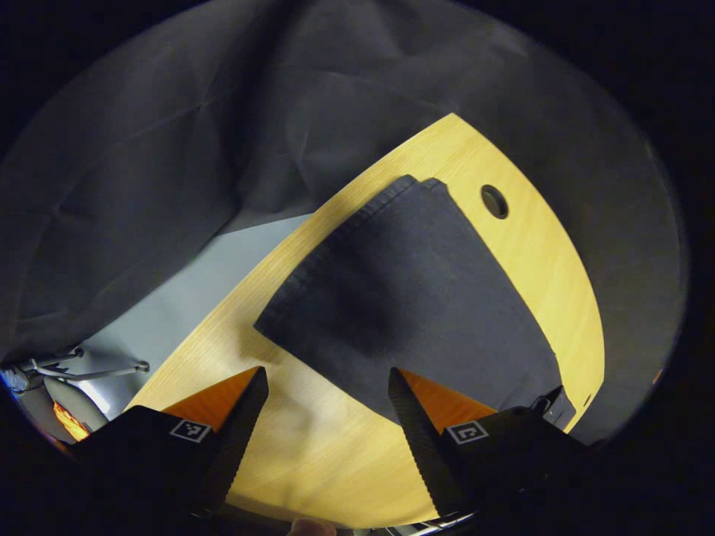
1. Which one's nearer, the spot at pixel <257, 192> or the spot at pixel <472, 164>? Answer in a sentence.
The spot at pixel <257, 192> and the spot at pixel <472, 164> differ in depth, and the closer of them is the spot at pixel <472, 164>.
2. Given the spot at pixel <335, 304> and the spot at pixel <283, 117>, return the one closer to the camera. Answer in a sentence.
When the spot at pixel <335, 304> and the spot at pixel <283, 117> are compared by distance to the camera, the closer is the spot at pixel <335, 304>.
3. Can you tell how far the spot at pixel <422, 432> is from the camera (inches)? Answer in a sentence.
By my estimate, the spot at pixel <422, 432> is 3.0 inches from the camera.
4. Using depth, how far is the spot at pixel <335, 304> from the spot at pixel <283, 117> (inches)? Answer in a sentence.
The vector from the spot at pixel <335, 304> to the spot at pixel <283, 117> has a length of 23.0 inches.
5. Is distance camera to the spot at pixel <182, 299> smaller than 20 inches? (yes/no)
No
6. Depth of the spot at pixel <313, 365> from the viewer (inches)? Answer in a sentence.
The range from the camera to the spot at pixel <313, 365> is 7.3 inches.
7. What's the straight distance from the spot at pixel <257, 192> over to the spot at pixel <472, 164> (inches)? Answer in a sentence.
The direct distance between the spot at pixel <257, 192> and the spot at pixel <472, 164> works out to 28.2 inches.
